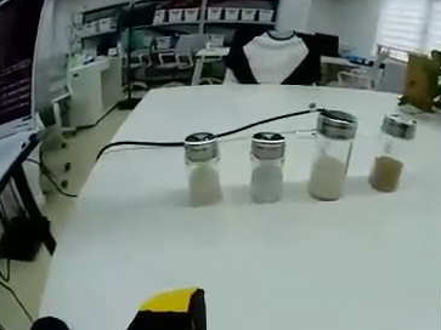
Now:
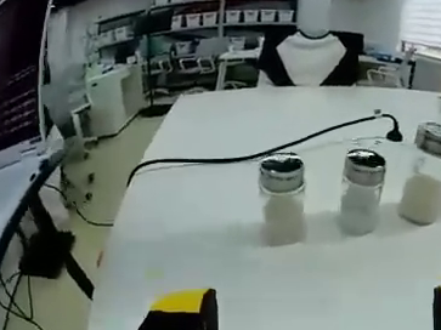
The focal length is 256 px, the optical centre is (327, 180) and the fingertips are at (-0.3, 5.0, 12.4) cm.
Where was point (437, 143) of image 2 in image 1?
[336, 128]
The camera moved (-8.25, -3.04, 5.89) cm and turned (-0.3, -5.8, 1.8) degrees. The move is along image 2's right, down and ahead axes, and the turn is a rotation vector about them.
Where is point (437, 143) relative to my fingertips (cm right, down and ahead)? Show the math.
Same point in image 1: (336, 128)
Lens distortion: too large to triangulate
Depth by eye ~ 26.3 cm
Right of the camera ~ 12.2 cm
Down from the camera ~ -4.0 cm
From the fingertips = (right, down, depth) - fingertips = (12.2, -4.0, 26.3) - (-0.3, 5.0, 12.4) = (12.5, -9.0, 13.9) cm
Would the fingertips close on that exact spot? no
